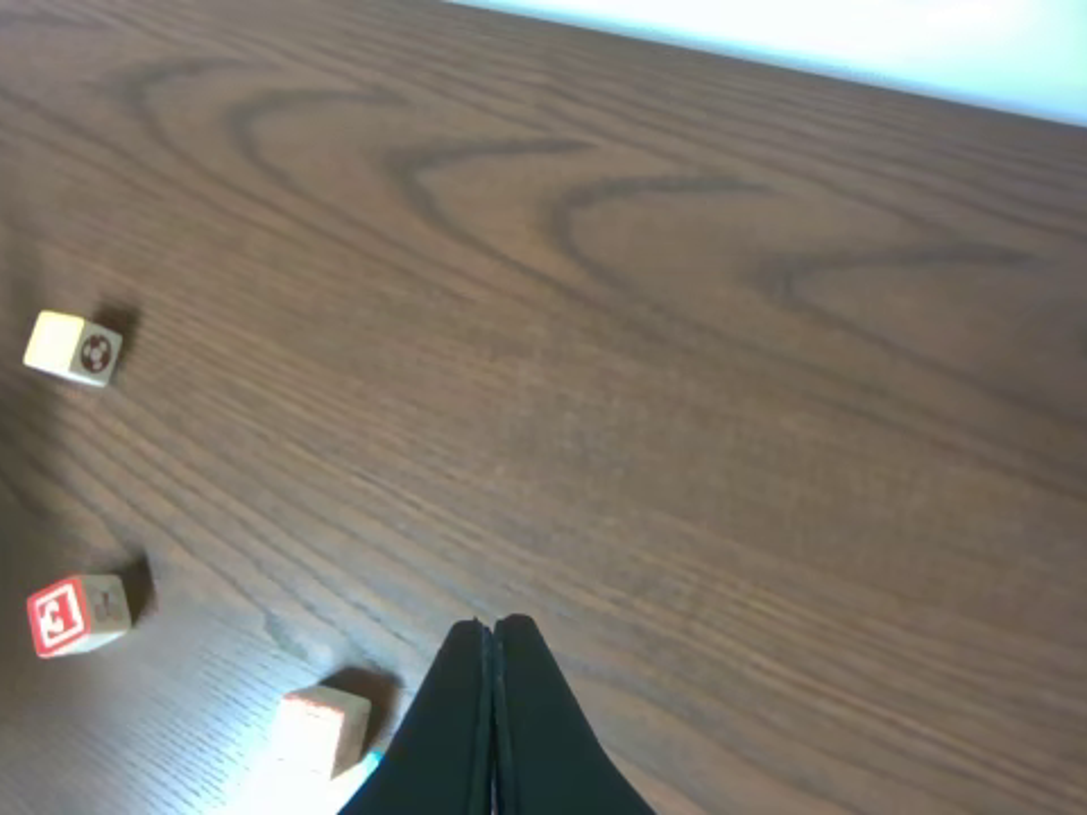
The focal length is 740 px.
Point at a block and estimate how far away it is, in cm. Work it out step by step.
Position in the image: (73, 349)
Endpoints: (65, 376), (84, 320)
Apparent size = sqrt((84 - 65)^2 + (376 - 320)^2) = 59 px
Physical size: about 3.1 cm
Distance = focal length * physical size / apparent size = 740 * 3.1 / 59 = 38.9 cm
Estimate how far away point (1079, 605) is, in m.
0.28
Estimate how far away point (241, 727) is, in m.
0.34
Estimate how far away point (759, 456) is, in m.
0.32
